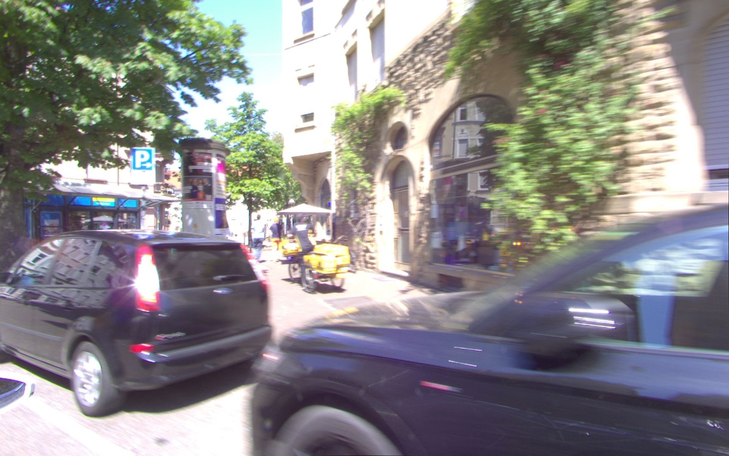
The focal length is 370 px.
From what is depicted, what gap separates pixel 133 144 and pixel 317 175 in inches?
362

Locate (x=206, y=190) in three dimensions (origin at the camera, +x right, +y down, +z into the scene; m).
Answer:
(-4.92, -1.32, 11.57)

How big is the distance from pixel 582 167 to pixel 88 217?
68.1 feet

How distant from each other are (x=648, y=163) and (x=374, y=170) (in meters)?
7.64

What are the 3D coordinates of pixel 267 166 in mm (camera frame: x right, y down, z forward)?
(-6799, -4572, 25871)

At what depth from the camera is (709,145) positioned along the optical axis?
14.5 feet

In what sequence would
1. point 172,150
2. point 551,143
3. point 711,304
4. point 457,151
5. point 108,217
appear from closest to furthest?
1. point 711,304
2. point 551,143
3. point 172,150
4. point 457,151
5. point 108,217

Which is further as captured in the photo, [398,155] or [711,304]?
[398,155]

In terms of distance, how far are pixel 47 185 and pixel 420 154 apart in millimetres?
8015

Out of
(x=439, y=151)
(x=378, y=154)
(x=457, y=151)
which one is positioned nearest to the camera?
(x=439, y=151)

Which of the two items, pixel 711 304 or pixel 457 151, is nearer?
pixel 711 304

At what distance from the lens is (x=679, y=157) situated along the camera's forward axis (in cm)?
442

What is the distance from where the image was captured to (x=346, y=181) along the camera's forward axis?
12389mm

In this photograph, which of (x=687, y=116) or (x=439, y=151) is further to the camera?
(x=439, y=151)

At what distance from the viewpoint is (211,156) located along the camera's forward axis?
1165 cm

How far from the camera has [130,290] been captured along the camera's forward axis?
3.11 metres

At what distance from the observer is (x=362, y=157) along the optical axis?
12.2m

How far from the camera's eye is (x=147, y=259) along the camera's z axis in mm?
3257

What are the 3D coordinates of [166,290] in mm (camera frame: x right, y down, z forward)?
(-1719, 463, 3237)

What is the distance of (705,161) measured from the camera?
4340mm

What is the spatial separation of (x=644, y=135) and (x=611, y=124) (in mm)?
392

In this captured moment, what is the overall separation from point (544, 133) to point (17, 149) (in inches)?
397

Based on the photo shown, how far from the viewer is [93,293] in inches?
126
